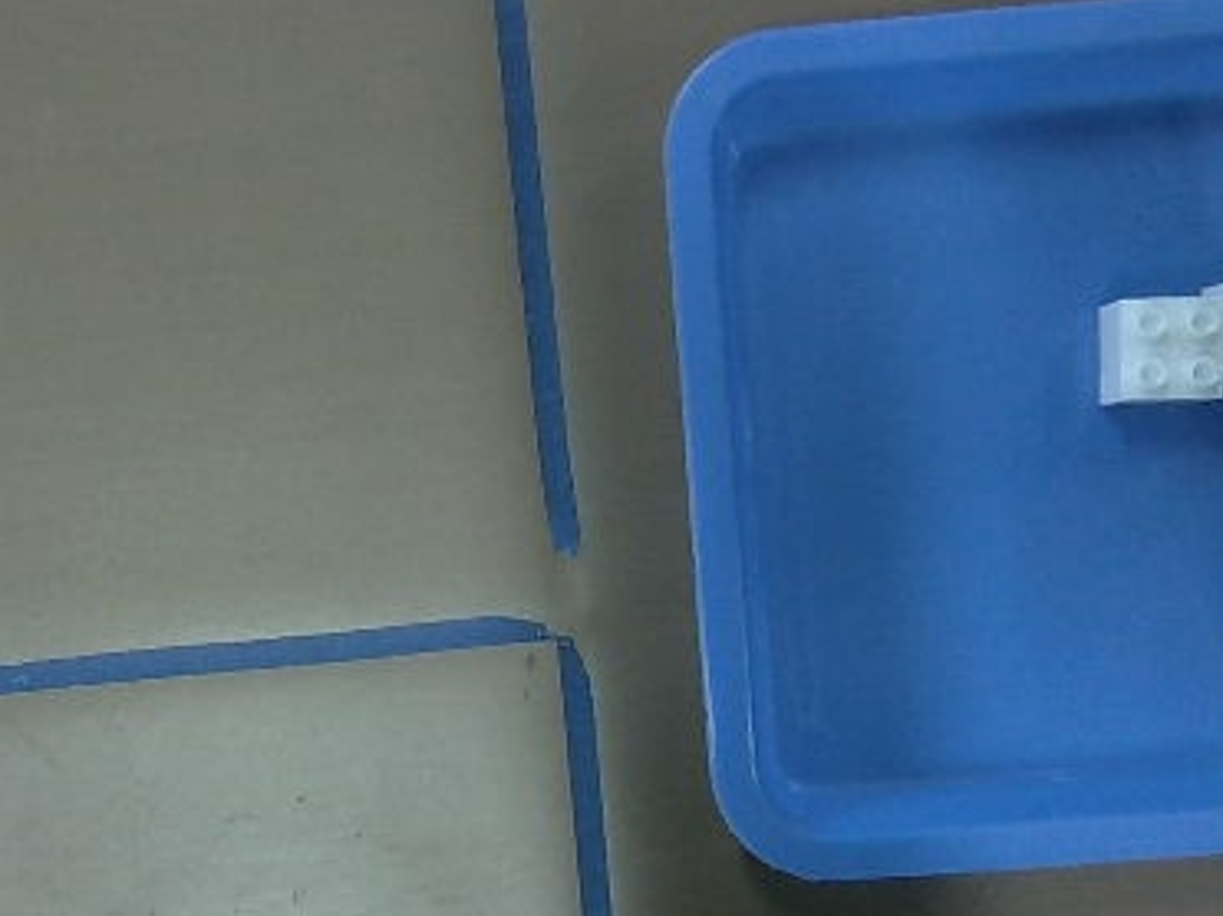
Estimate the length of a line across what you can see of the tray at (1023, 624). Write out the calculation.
True span ≈ 25.9 cm
Opposite edges: (1088, 6), (1152, 853)
Span in the image = √((1152 − 1088)² + (853 − 6)²) = 849 px
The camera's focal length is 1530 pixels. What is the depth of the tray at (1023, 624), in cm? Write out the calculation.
Depth = focal length × true span ÷ span in the image = 1530 × 25.9 ÷ 849 = 46.7 cm
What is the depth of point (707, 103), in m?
0.467
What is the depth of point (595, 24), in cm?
50.2
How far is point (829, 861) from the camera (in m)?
0.473
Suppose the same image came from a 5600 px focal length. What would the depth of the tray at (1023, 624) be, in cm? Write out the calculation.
Depth = focal length × true span ÷ span in the image = 5600 × 25.9 ÷ 849 = 170.8 cm
